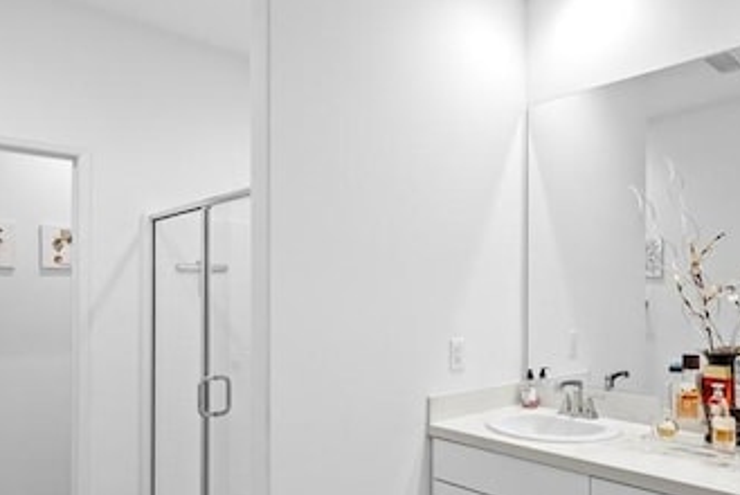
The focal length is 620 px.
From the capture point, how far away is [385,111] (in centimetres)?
218

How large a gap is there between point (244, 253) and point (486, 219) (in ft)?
3.70

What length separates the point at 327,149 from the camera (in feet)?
6.68

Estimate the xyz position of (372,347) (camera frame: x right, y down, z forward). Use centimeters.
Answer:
(2, 34, 210)

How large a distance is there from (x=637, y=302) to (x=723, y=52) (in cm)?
90

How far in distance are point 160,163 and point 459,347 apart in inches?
76.3

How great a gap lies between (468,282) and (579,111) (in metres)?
0.82

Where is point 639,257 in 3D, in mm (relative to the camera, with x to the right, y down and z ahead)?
(1003, 36, 2167)

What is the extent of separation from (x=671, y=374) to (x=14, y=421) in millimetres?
3623

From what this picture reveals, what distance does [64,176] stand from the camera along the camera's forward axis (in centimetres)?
423

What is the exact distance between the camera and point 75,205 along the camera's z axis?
3.23 m

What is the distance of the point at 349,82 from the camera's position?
2104 mm

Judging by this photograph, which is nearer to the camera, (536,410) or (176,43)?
(536,410)

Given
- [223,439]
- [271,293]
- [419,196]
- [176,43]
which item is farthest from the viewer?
[176,43]

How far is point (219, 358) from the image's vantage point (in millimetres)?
2960

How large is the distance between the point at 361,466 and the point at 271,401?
404 millimetres

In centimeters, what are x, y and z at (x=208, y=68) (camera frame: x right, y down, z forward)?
(-81, -94, 367)

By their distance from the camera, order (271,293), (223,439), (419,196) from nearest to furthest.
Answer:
1. (271,293)
2. (419,196)
3. (223,439)

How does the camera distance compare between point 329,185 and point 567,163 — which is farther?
point 567,163

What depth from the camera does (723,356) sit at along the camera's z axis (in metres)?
1.76

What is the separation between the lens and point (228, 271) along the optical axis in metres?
2.98

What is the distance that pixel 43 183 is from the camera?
416cm

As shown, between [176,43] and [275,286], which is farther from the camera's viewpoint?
[176,43]
